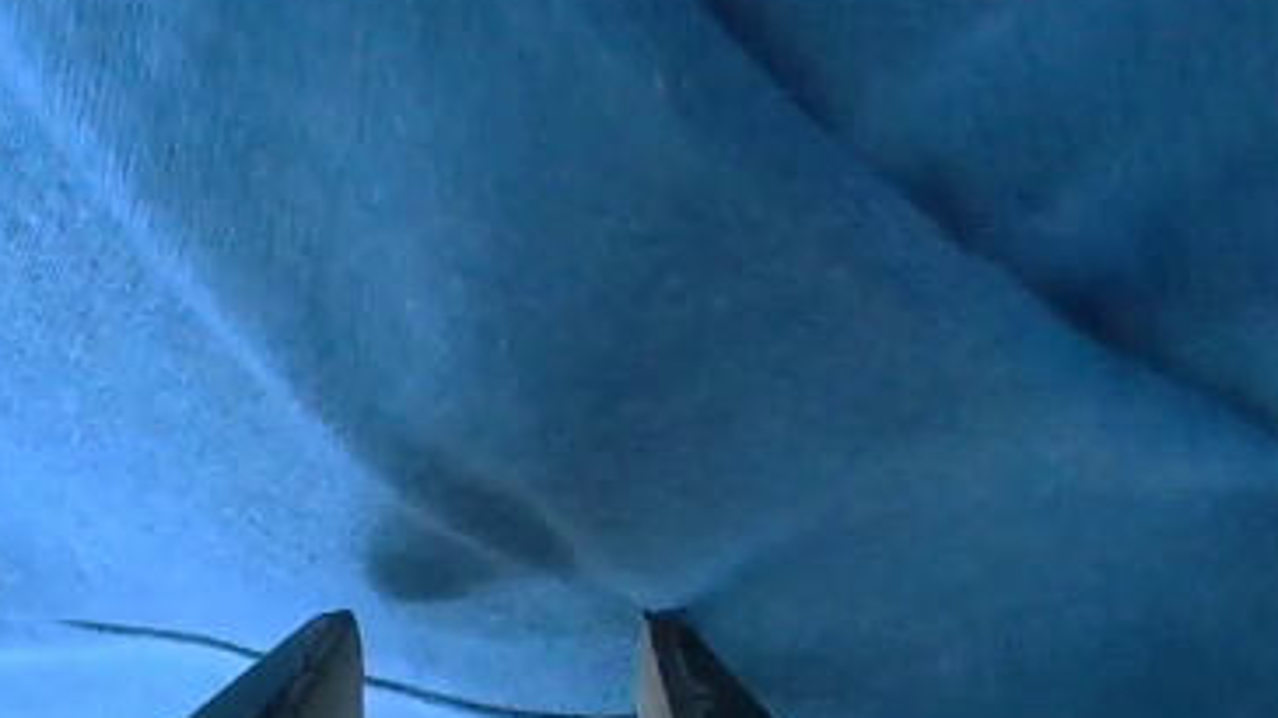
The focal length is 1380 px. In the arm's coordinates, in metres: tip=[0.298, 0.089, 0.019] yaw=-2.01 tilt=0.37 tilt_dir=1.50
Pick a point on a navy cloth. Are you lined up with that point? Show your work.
Navy cloth: pixel (926, 166)
Spot straight below the gripper: (497, 643)
Gap right in the image ~ 0.028 m
Gap up in the image ~ 0.078 m
Image right, in the arm's axes = (cos(yaw), sin(yaw)) = (cos(-2.01), sin(-2.01)) = (-0.425, -0.905)
Image up, in the arm's axes = (-sin(yaw), cos(yaw)) = (0.905, -0.425)
Move = gap right * image right + gap up * image up = 0.028 * (-0.425, -0.905) + 0.078 * (0.905, -0.425) = (0.059, -0.058) m
New position = tip + move = (0.298, 0.089) + (0.059, -0.058) = (0.357, 0.031) m
Distance to move = sqrt(0.059**2 + (-0.058)**2) = 0.083 m
Lined up (within 0.02 m)? 0.083 >= 0.02, so no
